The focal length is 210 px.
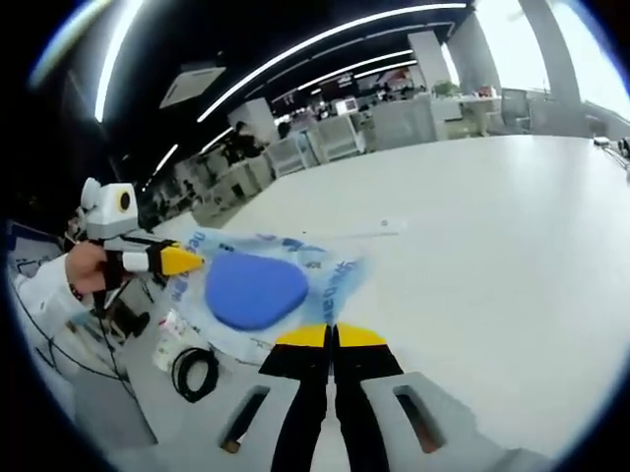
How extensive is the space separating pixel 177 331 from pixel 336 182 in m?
0.673

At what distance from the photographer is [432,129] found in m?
1.155

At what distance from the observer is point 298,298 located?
0.159 metres

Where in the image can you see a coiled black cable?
(195,374)

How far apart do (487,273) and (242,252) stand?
0.315 m

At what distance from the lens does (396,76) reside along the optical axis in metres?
4.039

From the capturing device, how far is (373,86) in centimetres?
431.9

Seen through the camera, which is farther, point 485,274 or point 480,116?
point 480,116

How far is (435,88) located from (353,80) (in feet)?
4.309

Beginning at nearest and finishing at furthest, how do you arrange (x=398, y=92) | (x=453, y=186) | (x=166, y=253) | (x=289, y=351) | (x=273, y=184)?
1. (x=289, y=351)
2. (x=166, y=253)
3. (x=453, y=186)
4. (x=273, y=184)
5. (x=398, y=92)

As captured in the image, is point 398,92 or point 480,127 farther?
point 398,92

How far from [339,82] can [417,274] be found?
3.370m

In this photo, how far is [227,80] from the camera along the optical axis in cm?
317.2

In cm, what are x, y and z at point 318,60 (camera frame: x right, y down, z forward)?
(-19.3, -430.4, 400.3)

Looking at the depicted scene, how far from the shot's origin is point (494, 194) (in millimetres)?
342

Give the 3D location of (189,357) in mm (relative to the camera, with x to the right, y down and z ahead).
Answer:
(-245, 230, 262)

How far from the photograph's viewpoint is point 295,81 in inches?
173.19

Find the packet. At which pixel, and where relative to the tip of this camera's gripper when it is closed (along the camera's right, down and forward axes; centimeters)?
(325,270), offset (-1.2, -2.0, 4.8)

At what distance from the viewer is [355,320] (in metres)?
0.262
